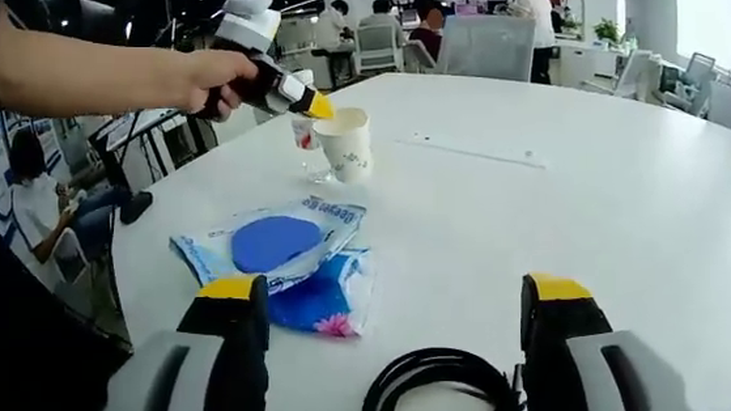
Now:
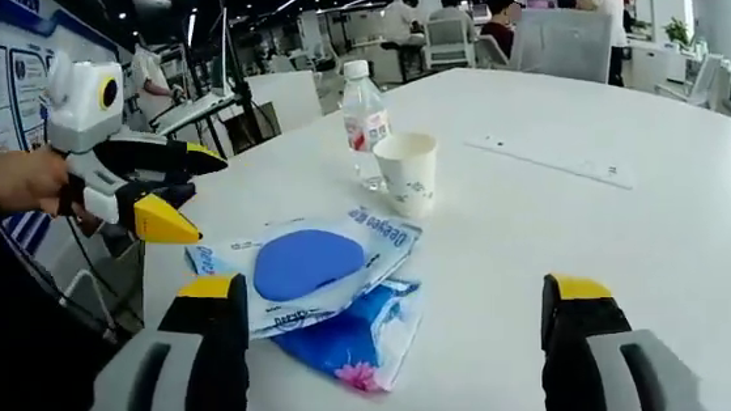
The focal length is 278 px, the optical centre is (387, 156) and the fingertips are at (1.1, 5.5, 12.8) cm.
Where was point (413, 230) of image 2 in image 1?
[359, 209]
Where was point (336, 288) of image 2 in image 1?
[303, 258]
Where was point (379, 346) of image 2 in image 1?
[347, 297]
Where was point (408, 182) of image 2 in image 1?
[344, 154]
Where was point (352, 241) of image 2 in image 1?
[309, 222]
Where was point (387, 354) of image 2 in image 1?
[354, 304]
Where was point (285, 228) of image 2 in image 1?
[251, 217]
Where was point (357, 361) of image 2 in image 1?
[330, 314]
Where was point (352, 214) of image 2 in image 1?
[305, 202]
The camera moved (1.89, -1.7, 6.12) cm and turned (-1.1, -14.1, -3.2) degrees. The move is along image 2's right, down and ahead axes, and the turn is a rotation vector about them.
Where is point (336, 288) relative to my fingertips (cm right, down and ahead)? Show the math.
In image 1: (303, 258)
Lens distortion: too large to triangulate
Depth by eye ≈ 21.5 cm
Right of the camera ≈ -4.4 cm
Down from the camera ≈ 11.3 cm
Offset = (right, down, depth) − fingertips = (-4.4, 11.3, 21.5) − (1.1, 5.5, 12.8) = (-5.5, 5.8, 8.7) cm
Between the fingers? no
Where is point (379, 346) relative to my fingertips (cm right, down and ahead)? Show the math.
In image 1: (347, 297)
Lens distortion: too large to triangulate
Depth by eye ≈ 16.4 cm
Right of the camera ≈ -0.6 cm
Down from the camera ≈ 13.5 cm
Offset = (right, down, depth) − fingertips = (-0.6, 13.5, 16.4) − (1.1, 5.5, 12.8) = (-1.7, 8.0, 3.6) cm
Between the fingers? no
